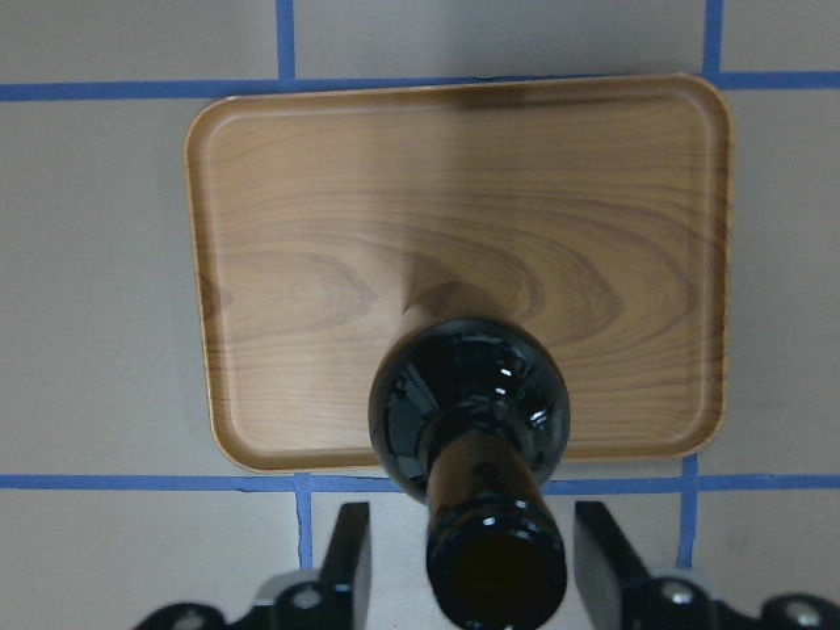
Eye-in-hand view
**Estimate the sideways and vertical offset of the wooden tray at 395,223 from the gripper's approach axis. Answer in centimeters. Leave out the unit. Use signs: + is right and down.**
-3, -9

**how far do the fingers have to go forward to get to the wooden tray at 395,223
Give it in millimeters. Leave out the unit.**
209

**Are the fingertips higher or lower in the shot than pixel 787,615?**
higher

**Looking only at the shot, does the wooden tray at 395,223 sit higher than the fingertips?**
yes

